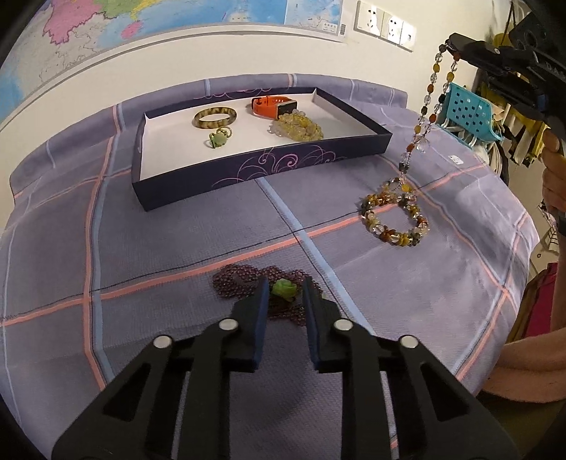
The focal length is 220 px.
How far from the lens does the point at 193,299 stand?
0.398 feet

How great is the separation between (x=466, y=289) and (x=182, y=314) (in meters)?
0.23

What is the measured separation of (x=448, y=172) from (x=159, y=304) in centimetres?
39.4

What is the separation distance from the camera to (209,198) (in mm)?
178

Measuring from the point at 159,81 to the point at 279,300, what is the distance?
397mm

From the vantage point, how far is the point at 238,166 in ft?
0.59

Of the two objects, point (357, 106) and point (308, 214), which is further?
point (357, 106)

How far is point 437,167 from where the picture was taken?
0.881ft

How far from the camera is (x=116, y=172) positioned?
19.1cm

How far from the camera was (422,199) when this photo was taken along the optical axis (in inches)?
8.26

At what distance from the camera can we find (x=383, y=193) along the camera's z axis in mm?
199

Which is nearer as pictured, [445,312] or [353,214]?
[445,312]

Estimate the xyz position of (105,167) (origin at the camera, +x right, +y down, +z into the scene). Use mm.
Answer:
(-223, -77, 195)

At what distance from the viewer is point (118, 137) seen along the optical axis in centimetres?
23.5

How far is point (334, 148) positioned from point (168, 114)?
0.24 metres

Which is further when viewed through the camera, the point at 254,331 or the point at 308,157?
the point at 308,157

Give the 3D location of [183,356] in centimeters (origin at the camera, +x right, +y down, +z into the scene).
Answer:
(-3.6, 4.5, 6.2)

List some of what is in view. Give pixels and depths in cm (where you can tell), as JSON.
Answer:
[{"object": "long bead strand", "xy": [424, 105]}, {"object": "dark purple beaded necklace", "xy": [244, 279]}, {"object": "checked cloth", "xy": [159, 247], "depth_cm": 14.1}]
